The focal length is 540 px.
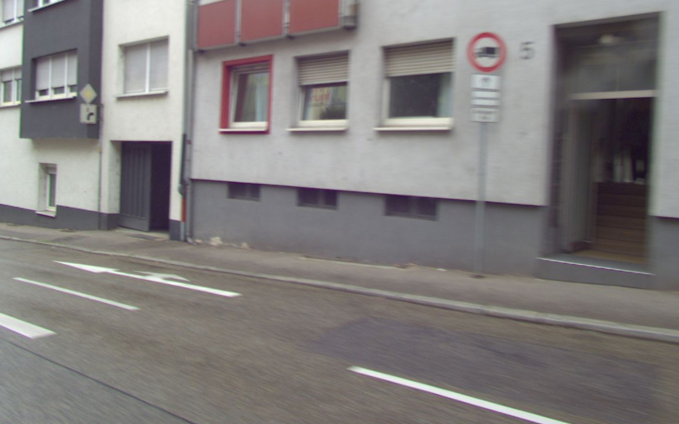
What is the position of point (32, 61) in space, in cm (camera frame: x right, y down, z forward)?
(-959, -455, 1563)

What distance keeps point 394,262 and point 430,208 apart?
109cm

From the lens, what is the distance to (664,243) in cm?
789

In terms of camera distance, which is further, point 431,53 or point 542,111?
point 431,53

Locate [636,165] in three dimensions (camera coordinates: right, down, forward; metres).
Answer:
(5.52, -0.87, 10.88)

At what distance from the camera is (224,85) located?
37.7ft

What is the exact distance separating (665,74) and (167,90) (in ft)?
32.1

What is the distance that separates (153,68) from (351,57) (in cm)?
605

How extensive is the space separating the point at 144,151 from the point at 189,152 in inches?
92.9

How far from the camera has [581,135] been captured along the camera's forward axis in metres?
8.61

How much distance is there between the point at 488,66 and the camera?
7.95 metres

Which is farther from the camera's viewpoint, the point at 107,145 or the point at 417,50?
the point at 107,145

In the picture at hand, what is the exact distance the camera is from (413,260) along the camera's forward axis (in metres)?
9.14

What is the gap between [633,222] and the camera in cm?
1005

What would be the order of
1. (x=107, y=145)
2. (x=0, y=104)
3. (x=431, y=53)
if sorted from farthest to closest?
(x=0, y=104)
(x=107, y=145)
(x=431, y=53)

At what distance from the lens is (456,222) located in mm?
8677

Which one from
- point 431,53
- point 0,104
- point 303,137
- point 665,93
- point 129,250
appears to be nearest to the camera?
point 665,93

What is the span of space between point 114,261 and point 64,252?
2.40 metres

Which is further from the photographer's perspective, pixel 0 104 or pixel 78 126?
pixel 0 104

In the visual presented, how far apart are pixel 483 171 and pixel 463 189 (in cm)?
42

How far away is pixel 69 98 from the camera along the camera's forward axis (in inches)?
587

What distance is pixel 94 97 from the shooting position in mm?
14012

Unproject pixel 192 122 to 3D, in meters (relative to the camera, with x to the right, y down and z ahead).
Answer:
(-3.37, -1.99, 12.00)
